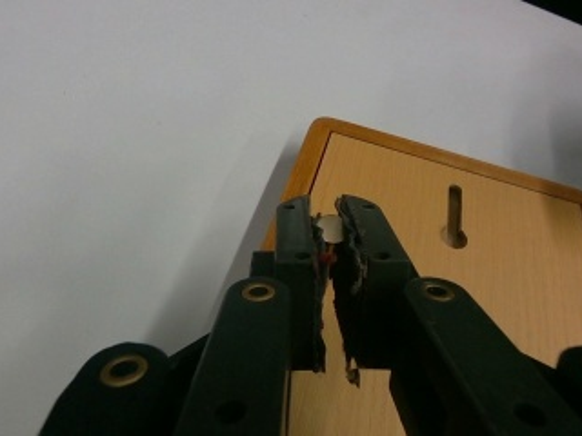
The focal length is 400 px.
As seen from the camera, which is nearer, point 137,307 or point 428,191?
point 137,307

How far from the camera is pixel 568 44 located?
1.041ft

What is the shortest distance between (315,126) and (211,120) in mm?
50

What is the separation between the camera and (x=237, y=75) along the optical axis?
0.200 metres

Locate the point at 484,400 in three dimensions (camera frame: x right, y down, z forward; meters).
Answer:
(0.021, 0.020, 0.042)

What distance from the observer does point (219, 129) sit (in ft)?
0.584

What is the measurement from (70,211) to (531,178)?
0.595 ft

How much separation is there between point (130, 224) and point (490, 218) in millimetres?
135

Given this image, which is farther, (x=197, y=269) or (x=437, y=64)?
(x=437, y=64)

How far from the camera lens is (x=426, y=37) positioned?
26.7 cm

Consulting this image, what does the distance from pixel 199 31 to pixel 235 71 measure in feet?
0.114

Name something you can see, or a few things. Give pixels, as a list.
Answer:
- small pale peg (330, 226)

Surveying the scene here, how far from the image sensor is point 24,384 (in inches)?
4.30

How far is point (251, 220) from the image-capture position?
156 millimetres

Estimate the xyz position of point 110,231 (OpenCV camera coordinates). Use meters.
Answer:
(-0.064, 0.005, 0.140)

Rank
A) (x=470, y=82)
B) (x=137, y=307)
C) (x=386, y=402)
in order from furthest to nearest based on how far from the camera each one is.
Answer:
(x=470, y=82), (x=137, y=307), (x=386, y=402)

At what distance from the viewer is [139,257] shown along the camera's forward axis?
137 millimetres

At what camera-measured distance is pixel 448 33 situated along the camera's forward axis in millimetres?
278
